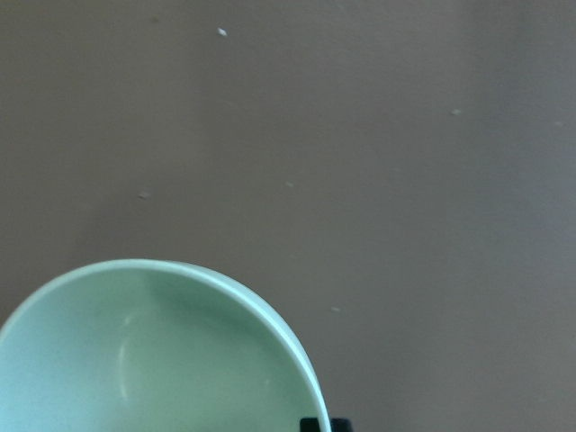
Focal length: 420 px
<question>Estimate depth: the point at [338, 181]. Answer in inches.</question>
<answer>Somewhere near 8.4 inches.</answer>
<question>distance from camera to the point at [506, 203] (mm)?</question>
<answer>Roughly 206 millimeters.</answer>
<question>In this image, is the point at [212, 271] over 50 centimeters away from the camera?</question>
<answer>No</answer>
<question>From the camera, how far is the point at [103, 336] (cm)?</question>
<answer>Maybe 18.4 centimeters.</answer>
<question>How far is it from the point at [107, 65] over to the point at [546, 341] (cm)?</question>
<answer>Estimated: 26.6 centimeters.</answer>
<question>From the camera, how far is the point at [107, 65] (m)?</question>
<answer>0.222 meters.</answer>
